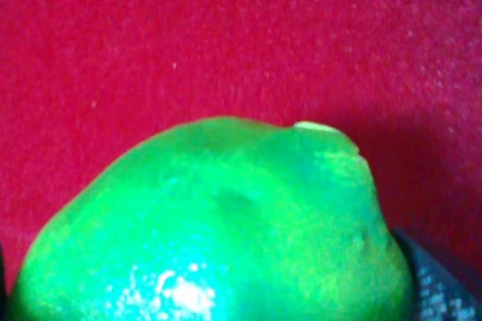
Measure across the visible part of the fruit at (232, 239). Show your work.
Actual span ≈ 5.8 cm
Edge pixels: (36, 239), (394, 239)
Span in pixels = 394 - 36 = 358 px
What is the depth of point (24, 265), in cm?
9.9
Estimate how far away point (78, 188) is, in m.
0.195
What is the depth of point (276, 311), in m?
0.081
